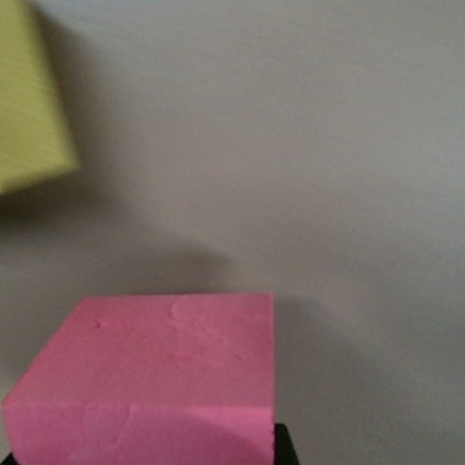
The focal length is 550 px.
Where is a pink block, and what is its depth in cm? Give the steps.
Position in the image: (140, 418)
Edges: (10, 443), (273, 443)
Size in the image = 273 − 10 = 263 px
Physical size ≈ 5.8 cm
Depth = focal length × physical size / size in the image = 550 × 5.8 / 263 = 12.1 cm
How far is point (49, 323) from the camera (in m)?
0.209
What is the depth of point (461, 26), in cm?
16.5
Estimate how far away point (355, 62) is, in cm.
17.2
